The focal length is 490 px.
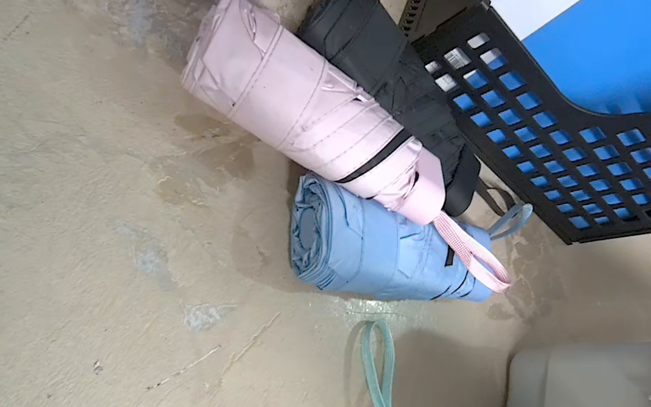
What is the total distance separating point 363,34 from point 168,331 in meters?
0.191

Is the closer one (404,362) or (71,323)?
(71,323)

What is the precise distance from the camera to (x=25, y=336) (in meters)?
0.218

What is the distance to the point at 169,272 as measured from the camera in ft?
0.839

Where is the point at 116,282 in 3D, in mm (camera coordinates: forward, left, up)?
(242, 98, -37)

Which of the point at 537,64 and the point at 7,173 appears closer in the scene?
the point at 7,173

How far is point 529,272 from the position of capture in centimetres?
42.0

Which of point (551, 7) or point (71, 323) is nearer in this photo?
point (71, 323)

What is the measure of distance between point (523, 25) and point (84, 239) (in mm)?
275

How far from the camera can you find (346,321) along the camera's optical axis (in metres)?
0.307

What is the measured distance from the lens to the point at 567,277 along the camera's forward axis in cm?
45.2

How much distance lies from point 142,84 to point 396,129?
5.26 inches

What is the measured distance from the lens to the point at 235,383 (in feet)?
0.857

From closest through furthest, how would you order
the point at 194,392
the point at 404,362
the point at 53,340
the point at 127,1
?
the point at 53,340 → the point at 194,392 → the point at 127,1 → the point at 404,362

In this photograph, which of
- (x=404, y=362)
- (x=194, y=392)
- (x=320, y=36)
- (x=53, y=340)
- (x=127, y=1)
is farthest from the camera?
(x=404, y=362)

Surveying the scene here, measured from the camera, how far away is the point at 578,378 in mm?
317

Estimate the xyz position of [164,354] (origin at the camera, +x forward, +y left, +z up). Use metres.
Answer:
(0.246, 0.079, -0.071)

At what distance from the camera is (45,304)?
22.5 centimetres

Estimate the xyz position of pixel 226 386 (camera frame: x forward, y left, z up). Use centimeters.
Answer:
(25.9, 5.2, -9.2)

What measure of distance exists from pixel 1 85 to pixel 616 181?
1.273ft

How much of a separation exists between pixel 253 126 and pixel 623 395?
0.901ft

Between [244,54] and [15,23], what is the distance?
10.1cm

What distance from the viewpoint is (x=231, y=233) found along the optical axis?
0.277 meters
